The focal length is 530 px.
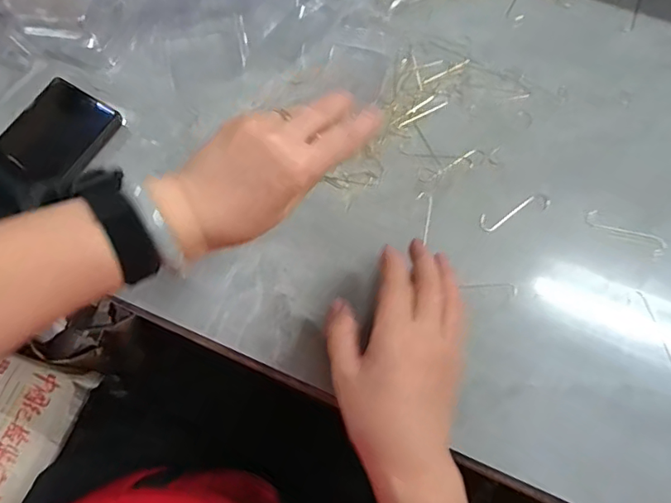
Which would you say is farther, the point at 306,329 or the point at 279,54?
the point at 279,54

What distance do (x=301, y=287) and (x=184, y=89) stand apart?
8.65 inches

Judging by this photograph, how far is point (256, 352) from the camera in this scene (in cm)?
39.2

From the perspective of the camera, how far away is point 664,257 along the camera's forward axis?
44.5cm

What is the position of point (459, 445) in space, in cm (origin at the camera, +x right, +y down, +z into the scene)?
(8.7, 13.7, 37.9)

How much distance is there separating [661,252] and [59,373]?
657 millimetres

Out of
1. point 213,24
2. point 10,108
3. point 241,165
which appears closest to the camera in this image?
point 241,165

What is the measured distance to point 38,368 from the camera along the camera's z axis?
63.6 centimetres

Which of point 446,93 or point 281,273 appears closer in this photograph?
point 281,273

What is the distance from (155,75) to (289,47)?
128mm

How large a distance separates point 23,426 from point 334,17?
0.586 metres

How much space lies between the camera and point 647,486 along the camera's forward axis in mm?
385

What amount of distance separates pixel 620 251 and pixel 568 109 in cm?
13.8

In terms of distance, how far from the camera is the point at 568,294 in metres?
0.425

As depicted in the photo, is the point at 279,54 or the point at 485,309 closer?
the point at 485,309

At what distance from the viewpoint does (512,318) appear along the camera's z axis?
0.418 m

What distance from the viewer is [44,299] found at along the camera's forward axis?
26.8cm

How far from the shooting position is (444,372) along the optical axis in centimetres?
34.1

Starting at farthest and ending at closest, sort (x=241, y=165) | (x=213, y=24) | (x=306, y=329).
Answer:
(x=213, y=24)
(x=306, y=329)
(x=241, y=165)

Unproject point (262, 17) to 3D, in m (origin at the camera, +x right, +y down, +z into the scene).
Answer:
(-0.072, -0.228, 0.509)

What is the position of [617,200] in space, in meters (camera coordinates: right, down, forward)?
(0.233, -0.042, 0.458)

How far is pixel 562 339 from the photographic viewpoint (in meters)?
0.414

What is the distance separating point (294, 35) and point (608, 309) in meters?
0.362
